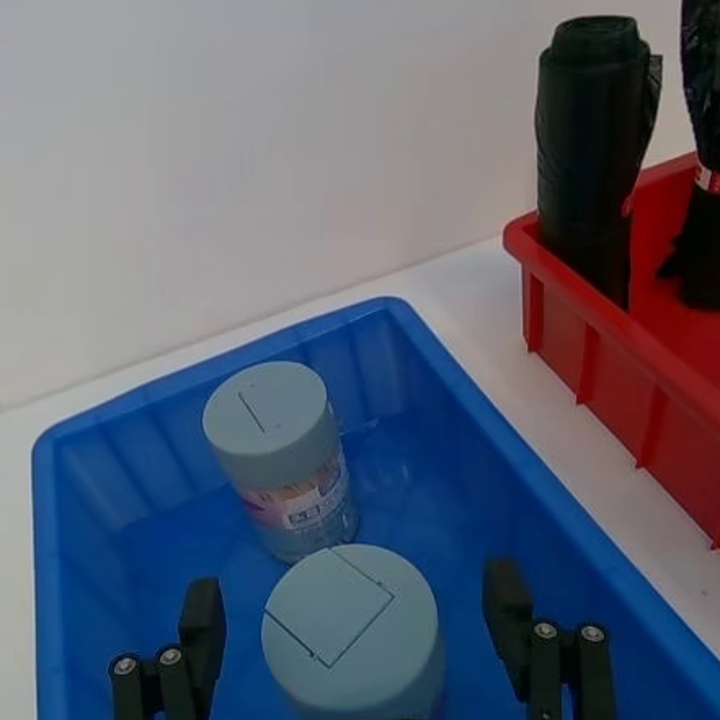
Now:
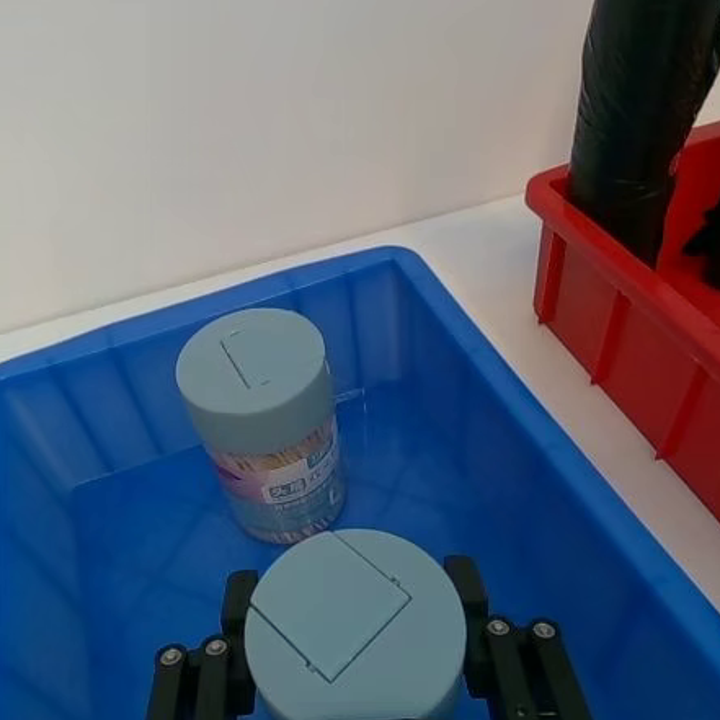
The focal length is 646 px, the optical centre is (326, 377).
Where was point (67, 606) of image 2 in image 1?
[124, 628]
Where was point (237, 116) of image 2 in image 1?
[245, 189]
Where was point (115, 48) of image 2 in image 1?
[136, 143]
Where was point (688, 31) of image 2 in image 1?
[618, 100]
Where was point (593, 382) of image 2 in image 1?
[579, 402]
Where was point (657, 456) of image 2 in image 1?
[637, 465]
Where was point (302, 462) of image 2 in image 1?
[315, 491]
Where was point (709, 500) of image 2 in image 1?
[684, 503]
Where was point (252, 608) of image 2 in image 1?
[265, 613]
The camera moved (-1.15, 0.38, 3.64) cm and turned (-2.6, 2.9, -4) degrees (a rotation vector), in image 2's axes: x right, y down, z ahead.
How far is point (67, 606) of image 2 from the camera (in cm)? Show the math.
Same point in image 1: (124, 628)
Lens distortion: small
Without the rotation = (124, 628) rotated by (2.6, -2.9, 4) degrees = (75, 583)
Shift in y = 583 − 606 = -23 px
Pixels from centre = 583 − 377 = 206 px
Depth = (focal length × move down − pixels from centre × move ahead) ÷ shift = (646 × 0.38 − 206 × 3.64) ÷ (-23) = (245.48 − 749.84) ÷ (-23) = -504.36 ÷ (-23) = 21.9 cm
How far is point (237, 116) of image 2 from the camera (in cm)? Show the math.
Same point in image 1: (245, 189)
Lens distortion: small
Without the rotation = (245, 189) rotated by (2.6, -2.9, 4) degrees = (225, 149)
Shift in y = 149 − 116 = 33 px
Pixels from centre = 149 − 377 = -228 px
Depth = (focal length × move down − pixels from centre × move ahead) ÷ shift = (646 × 0.38 − (-228) × 3.64) ÷ 33 = (245.48 − (-829.92)) ÷ 33 = 1075.4 ÷ 33 = 32.6 cm
